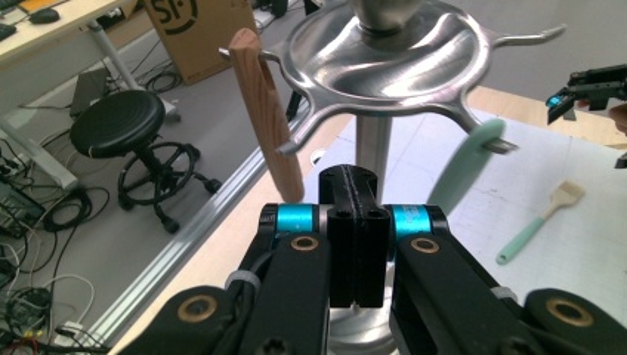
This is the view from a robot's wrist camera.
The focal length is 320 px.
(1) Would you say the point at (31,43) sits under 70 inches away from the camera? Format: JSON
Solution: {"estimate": true}
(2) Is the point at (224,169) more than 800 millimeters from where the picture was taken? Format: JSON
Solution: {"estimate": true}
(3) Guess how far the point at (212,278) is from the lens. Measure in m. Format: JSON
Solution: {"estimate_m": 0.493}
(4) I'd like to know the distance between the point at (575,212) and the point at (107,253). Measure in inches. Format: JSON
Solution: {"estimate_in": 57.9}
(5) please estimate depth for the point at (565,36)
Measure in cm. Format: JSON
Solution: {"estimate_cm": 176.6}
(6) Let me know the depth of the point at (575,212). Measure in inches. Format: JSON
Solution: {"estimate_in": 19.3}
